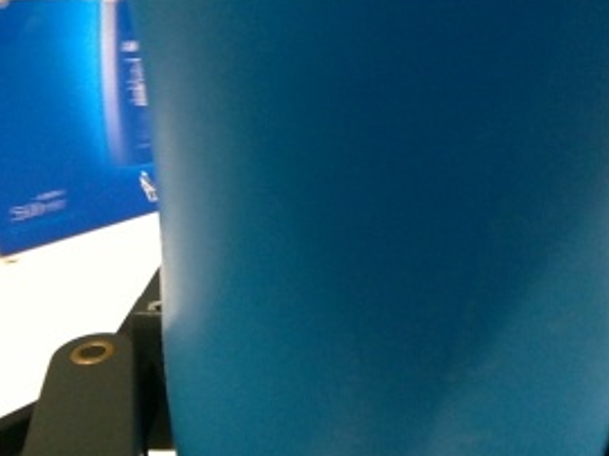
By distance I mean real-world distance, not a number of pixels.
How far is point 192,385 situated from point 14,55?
0.30 m

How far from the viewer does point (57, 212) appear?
347 mm

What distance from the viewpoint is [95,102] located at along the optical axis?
0.33 m

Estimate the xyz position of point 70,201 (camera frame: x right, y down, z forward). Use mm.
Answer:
(-170, -20, 349)

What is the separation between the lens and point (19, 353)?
0.858 feet

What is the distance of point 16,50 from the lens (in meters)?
0.29

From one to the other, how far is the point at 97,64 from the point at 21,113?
5.8cm

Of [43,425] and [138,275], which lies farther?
[138,275]

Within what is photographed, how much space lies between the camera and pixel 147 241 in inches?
14.20

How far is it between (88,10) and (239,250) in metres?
0.32

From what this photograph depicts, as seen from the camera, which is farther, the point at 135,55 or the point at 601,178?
the point at 135,55

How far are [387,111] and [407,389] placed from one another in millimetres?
29

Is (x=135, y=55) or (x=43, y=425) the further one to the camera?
(x=135, y=55)

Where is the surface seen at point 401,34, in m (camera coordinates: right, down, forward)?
(0.007, -0.015, 0.037)

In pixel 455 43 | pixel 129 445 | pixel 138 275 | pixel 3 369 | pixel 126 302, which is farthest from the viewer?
pixel 138 275

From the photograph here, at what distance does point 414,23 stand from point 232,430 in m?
0.05

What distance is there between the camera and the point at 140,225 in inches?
14.92

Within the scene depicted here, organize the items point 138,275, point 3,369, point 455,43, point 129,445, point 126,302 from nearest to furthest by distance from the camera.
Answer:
point 455,43 < point 129,445 < point 3,369 < point 126,302 < point 138,275

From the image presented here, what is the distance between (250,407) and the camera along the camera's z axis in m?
0.06

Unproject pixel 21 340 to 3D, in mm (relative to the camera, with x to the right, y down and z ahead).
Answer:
(-162, 64, 270)

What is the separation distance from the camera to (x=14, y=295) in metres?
0.30

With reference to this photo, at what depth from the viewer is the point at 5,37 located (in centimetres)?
28.2

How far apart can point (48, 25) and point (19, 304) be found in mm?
172
